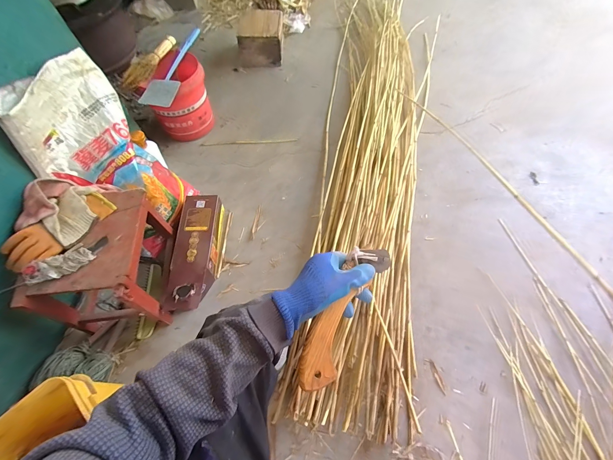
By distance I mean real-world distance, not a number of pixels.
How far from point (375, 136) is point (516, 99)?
2.633 ft

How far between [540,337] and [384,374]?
1.607 feet

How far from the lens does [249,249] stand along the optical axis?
3.329 ft

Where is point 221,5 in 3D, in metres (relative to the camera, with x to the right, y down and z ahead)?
(-0.537, -1.415, 1.795)

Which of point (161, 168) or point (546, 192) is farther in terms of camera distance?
point (546, 192)

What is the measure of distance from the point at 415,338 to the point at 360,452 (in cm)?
33.3

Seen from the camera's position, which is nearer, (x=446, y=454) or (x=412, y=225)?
(x=446, y=454)

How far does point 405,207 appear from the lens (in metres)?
1.024

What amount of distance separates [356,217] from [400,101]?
659mm

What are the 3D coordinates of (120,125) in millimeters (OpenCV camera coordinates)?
(-550, -309, 841)

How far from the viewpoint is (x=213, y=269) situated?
37.27 inches

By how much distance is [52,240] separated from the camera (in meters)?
0.666

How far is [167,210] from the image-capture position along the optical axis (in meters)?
0.943

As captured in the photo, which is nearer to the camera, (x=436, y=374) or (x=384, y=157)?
(x=436, y=374)

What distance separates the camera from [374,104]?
119.8 centimetres

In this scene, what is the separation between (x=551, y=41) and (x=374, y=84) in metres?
1.218

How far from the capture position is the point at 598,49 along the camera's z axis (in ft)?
5.241

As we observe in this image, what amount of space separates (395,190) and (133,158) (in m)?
0.871

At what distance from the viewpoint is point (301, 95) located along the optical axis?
4.788 feet

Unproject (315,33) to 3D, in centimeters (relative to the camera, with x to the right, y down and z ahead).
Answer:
(5.0, -114.8, 165.8)

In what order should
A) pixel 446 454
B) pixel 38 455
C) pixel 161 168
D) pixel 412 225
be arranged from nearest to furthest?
pixel 38 455 < pixel 446 454 < pixel 161 168 < pixel 412 225

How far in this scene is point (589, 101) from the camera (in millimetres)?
1327

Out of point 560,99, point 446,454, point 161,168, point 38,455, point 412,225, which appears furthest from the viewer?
point 560,99
